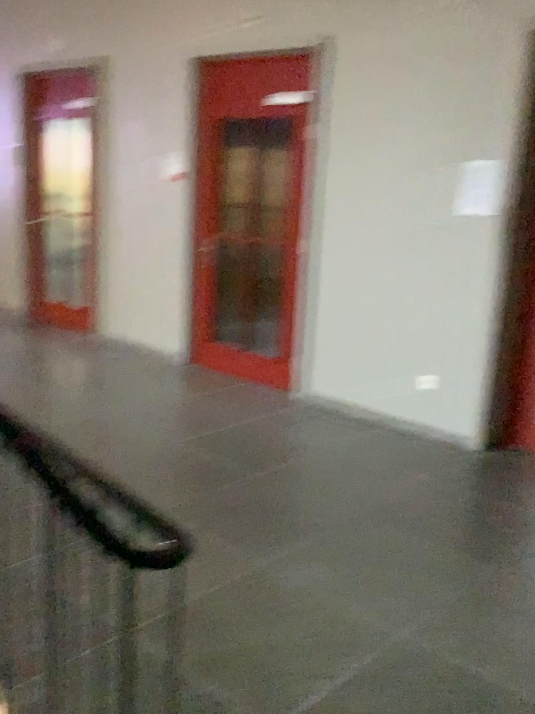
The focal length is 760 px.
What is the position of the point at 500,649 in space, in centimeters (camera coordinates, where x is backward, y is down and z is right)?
(-257, 99, 79)

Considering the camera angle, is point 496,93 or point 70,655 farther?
point 496,93

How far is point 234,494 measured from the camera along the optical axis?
368cm

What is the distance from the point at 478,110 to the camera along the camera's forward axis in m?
4.44

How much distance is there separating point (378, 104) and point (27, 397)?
2.92m

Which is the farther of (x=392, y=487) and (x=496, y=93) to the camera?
(x=496, y=93)

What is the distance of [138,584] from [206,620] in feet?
1.14

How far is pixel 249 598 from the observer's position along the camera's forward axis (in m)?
2.79

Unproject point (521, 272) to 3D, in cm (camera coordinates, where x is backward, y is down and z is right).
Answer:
(-450, -50, 151)

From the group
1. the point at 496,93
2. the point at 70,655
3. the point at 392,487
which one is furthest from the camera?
the point at 496,93

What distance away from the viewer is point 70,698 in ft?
7.02

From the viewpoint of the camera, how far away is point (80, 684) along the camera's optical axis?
2.21 metres

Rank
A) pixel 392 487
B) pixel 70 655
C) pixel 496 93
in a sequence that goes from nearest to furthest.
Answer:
pixel 70 655
pixel 392 487
pixel 496 93

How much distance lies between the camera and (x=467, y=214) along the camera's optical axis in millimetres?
4569

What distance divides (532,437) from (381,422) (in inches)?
37.2

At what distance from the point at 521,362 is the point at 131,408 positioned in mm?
2460

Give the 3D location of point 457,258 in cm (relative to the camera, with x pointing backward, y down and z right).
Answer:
(-465, -61, 117)

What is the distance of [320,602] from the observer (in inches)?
110

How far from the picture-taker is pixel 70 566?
2831 mm

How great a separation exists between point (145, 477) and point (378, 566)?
1320 mm

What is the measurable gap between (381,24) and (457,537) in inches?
127

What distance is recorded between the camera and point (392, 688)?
234 centimetres
